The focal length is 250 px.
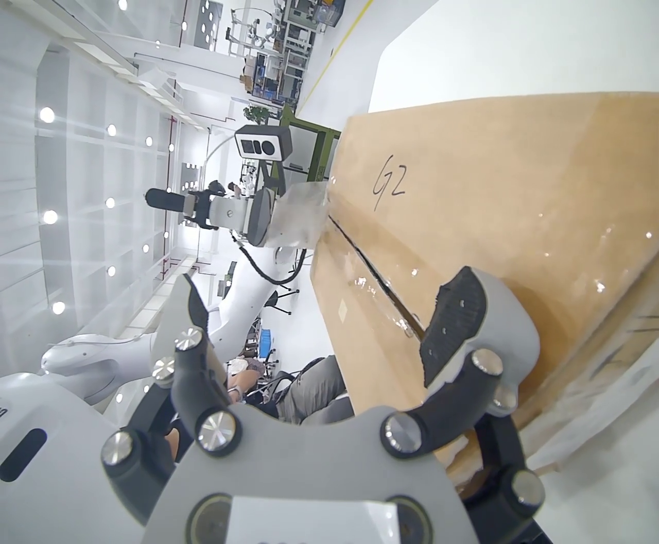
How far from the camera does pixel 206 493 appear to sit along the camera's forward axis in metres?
0.050

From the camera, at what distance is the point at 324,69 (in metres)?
3.964

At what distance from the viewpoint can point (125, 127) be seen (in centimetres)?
497.4

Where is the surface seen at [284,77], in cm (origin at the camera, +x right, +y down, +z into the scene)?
(-76.7, -457.8, 585.1)

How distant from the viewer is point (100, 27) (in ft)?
12.076

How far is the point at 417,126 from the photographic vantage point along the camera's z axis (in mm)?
160

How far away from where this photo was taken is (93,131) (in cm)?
423.7

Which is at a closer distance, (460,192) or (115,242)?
(460,192)

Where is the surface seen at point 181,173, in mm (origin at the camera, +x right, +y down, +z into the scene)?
(-3562, -2431, 6501)

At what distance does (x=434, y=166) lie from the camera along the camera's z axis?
0.465 feet

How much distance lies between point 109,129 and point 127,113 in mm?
664

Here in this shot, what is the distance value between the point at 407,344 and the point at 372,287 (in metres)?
0.060

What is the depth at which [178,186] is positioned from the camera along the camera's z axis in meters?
6.506

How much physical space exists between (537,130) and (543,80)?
23.1 centimetres

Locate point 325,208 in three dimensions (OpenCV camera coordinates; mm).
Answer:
(12, -76, 335)

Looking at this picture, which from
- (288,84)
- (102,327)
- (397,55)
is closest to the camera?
(397,55)

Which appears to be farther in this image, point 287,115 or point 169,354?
point 287,115

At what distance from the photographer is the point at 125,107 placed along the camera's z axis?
4.891 metres

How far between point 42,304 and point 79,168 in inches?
93.31

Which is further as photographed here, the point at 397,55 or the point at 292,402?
the point at 292,402

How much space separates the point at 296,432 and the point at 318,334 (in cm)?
254.1

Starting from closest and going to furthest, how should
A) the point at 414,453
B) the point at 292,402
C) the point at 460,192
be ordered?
the point at 414,453 < the point at 460,192 < the point at 292,402

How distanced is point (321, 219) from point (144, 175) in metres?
7.000
